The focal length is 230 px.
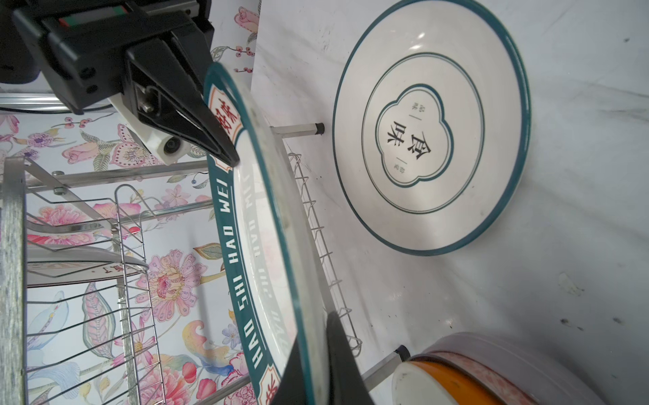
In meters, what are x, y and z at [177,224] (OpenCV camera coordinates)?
(-0.380, 0.070, 0.605)

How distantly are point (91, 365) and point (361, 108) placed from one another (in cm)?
67.5

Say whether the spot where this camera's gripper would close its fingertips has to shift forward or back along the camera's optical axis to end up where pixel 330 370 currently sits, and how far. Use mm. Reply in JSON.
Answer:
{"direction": "back", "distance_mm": 28}

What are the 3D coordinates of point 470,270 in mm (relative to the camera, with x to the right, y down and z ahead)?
(125, 58, 190)

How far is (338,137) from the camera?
29.0 cm

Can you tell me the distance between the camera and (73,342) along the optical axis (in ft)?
1.493

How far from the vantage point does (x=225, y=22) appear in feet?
1.861

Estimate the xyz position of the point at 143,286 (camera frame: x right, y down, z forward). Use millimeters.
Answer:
(-413, 194, 530)

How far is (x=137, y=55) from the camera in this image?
12.3 cm

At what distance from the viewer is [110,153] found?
1.977 feet

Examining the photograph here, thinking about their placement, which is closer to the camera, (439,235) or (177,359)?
(439,235)

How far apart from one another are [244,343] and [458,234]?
20.2 cm

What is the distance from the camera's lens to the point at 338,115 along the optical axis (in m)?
0.280

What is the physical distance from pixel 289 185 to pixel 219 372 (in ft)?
2.060

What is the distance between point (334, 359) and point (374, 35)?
0.872ft

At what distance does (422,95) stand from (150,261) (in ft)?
2.151

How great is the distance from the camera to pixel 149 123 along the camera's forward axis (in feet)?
0.540

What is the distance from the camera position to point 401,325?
27.7 centimetres

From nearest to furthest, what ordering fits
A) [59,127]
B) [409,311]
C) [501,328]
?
[501,328]
[409,311]
[59,127]

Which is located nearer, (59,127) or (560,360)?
(560,360)

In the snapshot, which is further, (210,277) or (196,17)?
(210,277)

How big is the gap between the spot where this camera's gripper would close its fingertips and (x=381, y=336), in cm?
27.3

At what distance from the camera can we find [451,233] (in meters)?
0.198

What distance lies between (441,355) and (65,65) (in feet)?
0.841

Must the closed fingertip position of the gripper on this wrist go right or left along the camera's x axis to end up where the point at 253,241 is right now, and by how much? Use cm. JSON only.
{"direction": "left", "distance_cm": 5.4}

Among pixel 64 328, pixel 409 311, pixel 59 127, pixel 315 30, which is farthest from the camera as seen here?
pixel 59 127

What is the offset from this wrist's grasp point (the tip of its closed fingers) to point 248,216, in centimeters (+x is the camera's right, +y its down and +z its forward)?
(-5.8, -3.6, 8.9)
